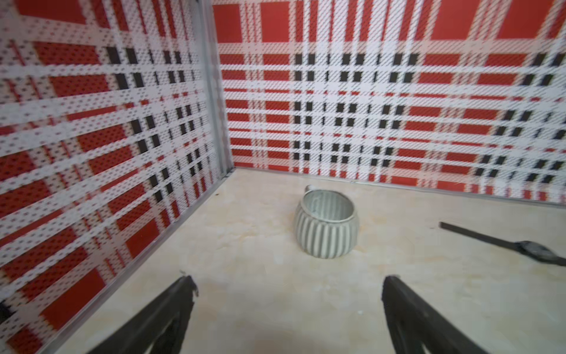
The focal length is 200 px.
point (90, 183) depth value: 28.9cm.
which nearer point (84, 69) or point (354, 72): Point (84, 69).
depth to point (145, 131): 36.8cm.
